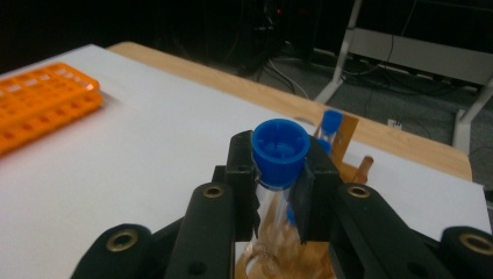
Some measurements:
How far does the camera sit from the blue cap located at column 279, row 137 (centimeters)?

approx. 8.7 centimeters

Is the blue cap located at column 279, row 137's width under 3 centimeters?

yes

